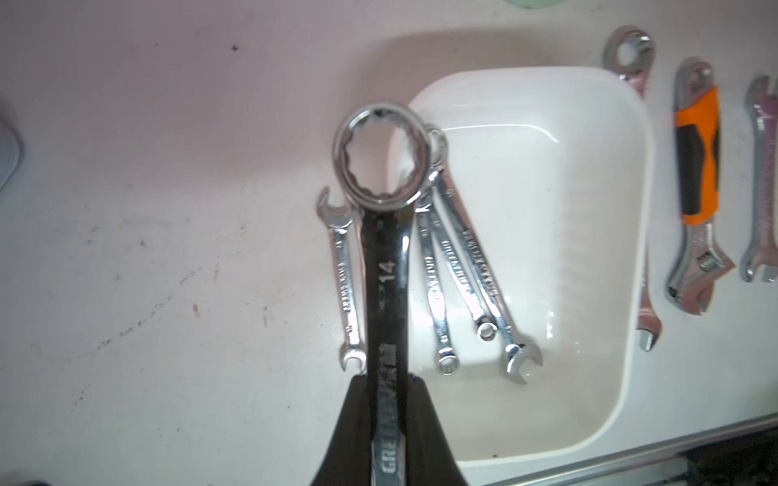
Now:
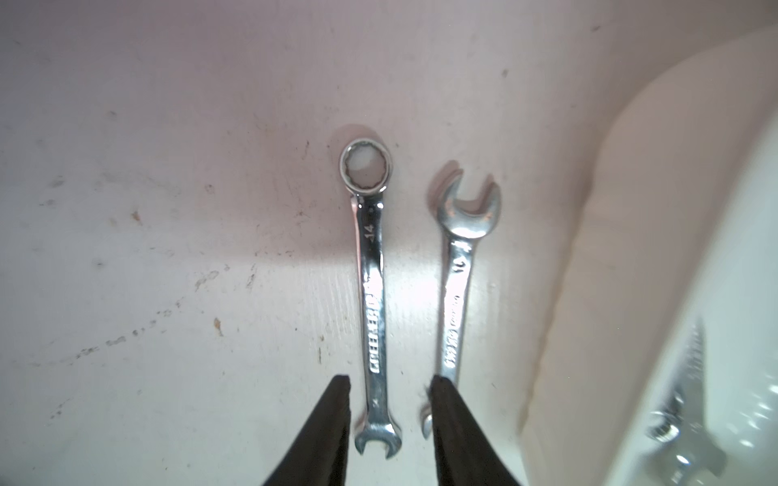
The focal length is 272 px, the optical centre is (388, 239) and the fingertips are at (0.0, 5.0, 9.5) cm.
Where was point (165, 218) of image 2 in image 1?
[160, 242]
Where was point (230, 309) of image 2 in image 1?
[203, 296]
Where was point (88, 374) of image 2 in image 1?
[105, 361]
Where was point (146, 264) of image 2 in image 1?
[148, 273]
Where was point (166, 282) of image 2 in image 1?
[161, 283]
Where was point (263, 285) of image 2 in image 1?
[223, 276]
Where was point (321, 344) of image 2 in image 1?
[265, 313]
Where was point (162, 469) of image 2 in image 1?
[158, 436]
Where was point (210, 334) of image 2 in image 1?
[190, 316]
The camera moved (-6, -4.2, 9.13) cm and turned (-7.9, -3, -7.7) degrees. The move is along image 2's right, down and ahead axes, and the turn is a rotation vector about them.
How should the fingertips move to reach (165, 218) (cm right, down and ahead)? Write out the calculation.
Same point in image 1: (160, 242)
Lens distortion: small
Corrected for the turn = (160, 242) rotated by (7.9, 3, 7.7) degrees = (184, 176)
Parallax in y = 176 − 218 = -42 px
Pixels from centre = 176 − 239 = -63 px
Depth = (focal length × move down − pixels from centre × move ahead) ÷ parallax = (272 × (-4.2) − (-63) × 9.13) ÷ (-42) = (-1142.4 − (-575.19)) ÷ (-42) = -567.21 ÷ (-42) = 13.5 cm
Right of the camera = (x − centre x) × depth ÷ focal length = (165 − 388) × 13.5 ÷ 272 = -11.1 cm
Down from the camera = (y − centre y) × depth ÷ focal length = (218 − 239) × 13.5 ÷ 272 = -1.0 cm
Offset = (right, down, depth) − fingertips = (-11.1, -1.0, 13.5) − (0.0, 5.0, 9.5) = (-11.1, -6.0, 4.0) cm
If I closed now, would that point be between the fingertips? no
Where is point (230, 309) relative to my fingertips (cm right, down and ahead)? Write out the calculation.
Same point in image 1: (203, 296)
Lens distortion: small
Corrected for the turn = (203, 296) rotated by (7.9, 3, 7.7) degrees = (222, 234)
Parallax in y = 234 − 309 = -75 px
Pixels from centre = 234 − 239 = -5 px
Depth = (focal length × move down − pixels from centre × move ahead) ÷ parallax = (272 × (-4.2) − (-5) × 9.13) ÷ (-75) = (-1142.4 − (-45.65)) ÷ (-75) = -1096.75 ÷ (-75) = 14.6 cm
Right of the camera ≈ -8.5 cm
Down from the camera ≈ 3.5 cm
Offset = (right, down, depth) − fingertips = (-8.5, 3.5, 14.6) − (0.0, 5.0, 9.5) = (-8.5, -1.5, 5.1) cm
If I closed now, would that point be between the fingertips? no
